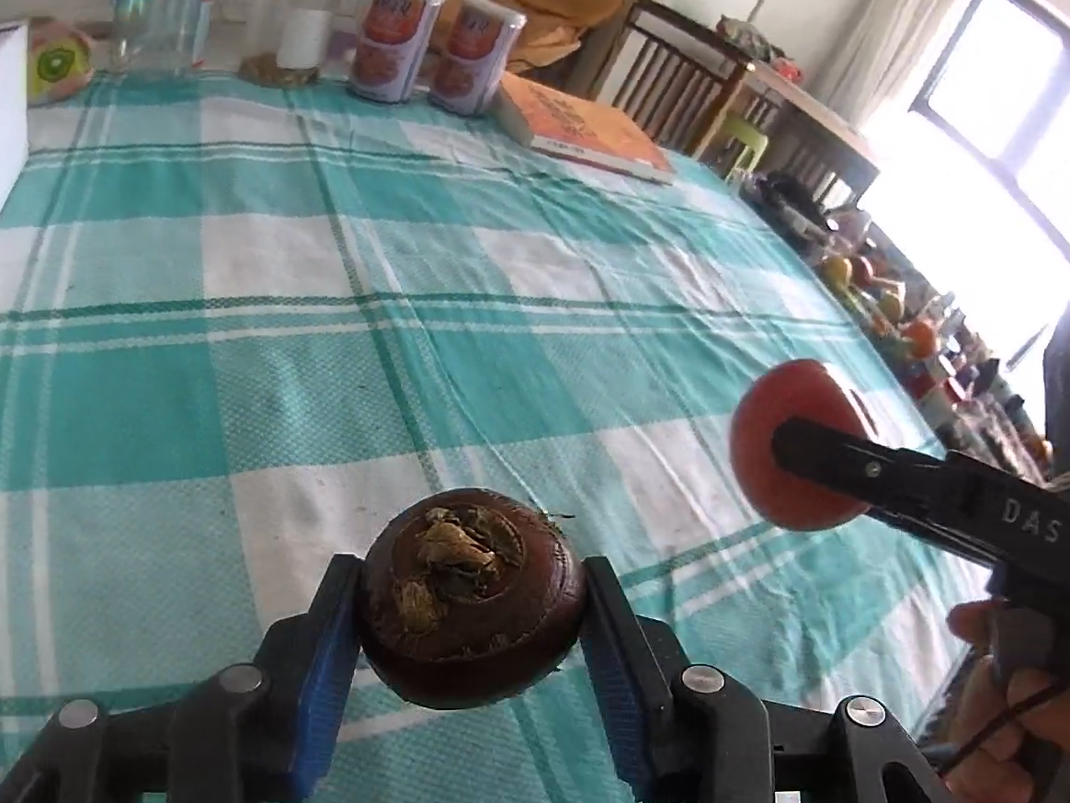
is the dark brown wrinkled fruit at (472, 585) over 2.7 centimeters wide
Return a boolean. True
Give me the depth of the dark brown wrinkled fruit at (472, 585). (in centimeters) Estimated at 10.2 centimeters.
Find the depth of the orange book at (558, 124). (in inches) Looks like 20.5 inches.
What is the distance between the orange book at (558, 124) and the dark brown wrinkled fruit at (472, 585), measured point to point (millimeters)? My estimate is 547 millimeters.
